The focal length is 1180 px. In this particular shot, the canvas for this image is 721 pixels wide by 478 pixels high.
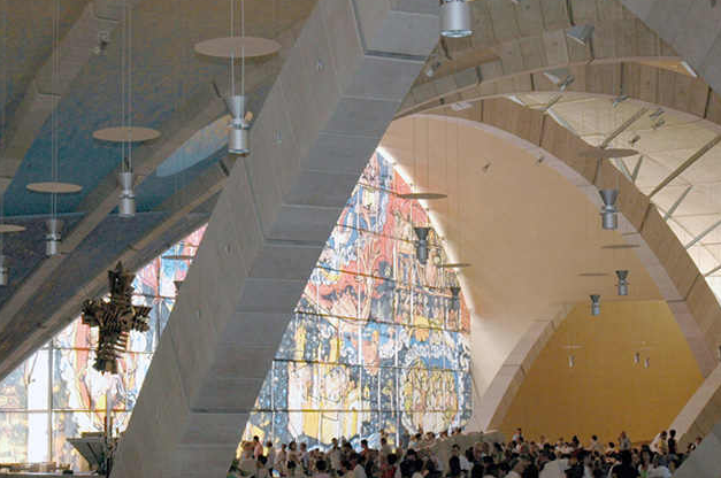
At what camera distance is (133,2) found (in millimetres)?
16708

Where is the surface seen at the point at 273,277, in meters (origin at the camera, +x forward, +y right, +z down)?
(10.60, -0.79, 0.35)

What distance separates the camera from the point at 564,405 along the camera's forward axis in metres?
43.6

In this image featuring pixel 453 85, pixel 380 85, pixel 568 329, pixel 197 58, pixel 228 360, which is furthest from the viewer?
pixel 568 329

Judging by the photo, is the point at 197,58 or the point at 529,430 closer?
the point at 197,58

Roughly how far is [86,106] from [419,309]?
22606 mm

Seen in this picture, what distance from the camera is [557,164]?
1247 inches

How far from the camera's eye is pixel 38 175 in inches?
955

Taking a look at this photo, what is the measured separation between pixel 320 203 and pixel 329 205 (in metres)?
0.08

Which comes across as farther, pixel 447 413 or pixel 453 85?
pixel 447 413

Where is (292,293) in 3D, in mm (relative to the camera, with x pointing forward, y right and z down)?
(10769, -619, 497)

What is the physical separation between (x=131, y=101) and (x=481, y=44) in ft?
21.2

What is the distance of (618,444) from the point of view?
37674 mm

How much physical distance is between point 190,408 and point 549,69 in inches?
546

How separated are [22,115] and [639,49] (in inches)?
428

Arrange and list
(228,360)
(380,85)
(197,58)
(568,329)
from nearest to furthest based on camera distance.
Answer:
(380,85) < (228,360) < (197,58) < (568,329)

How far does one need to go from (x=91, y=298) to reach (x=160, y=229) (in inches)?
145

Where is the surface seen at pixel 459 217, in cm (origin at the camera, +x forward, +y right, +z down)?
(4164, 347, -75)

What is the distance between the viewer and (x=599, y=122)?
3789 cm

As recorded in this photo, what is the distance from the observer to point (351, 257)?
39381 mm

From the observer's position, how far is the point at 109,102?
21.8 meters

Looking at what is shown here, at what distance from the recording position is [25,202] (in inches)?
988
